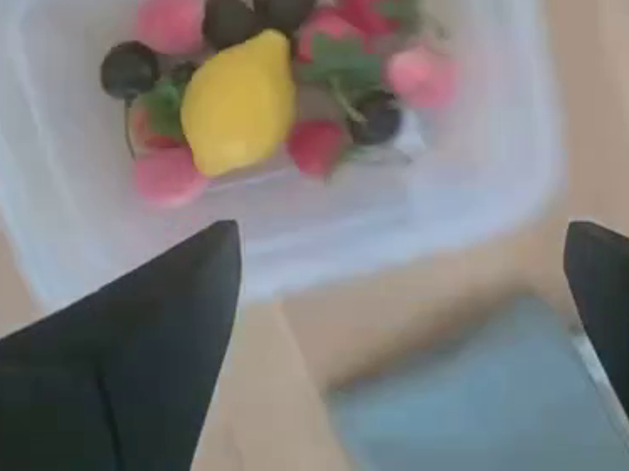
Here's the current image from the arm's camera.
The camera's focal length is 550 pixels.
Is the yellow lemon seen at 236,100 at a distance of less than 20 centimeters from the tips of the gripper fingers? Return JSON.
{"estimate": true}
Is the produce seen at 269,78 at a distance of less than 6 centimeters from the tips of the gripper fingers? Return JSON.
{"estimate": false}
